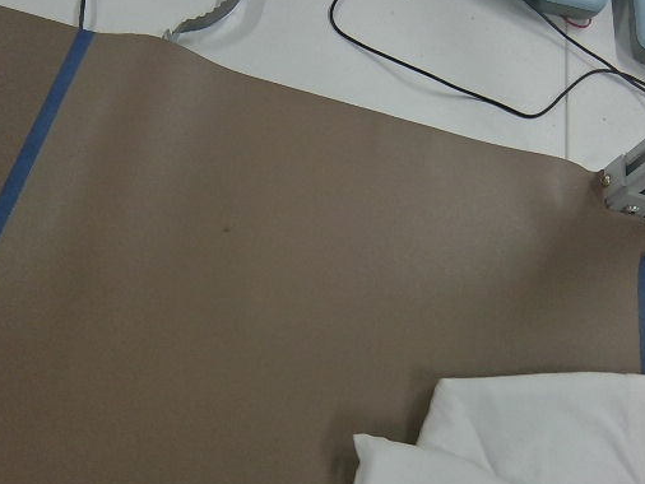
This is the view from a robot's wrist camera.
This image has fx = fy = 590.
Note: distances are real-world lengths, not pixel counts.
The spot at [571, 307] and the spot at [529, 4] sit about 40.0 centimetres from each other.
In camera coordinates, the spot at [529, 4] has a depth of 63.8 centimetres.
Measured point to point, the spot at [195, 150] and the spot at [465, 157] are 18.2 centimetres apart.
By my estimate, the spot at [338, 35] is 57.6 centimetres from the camera.
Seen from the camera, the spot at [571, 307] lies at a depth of 37.7 centimetres.
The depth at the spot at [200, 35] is 54.1 centimetres.
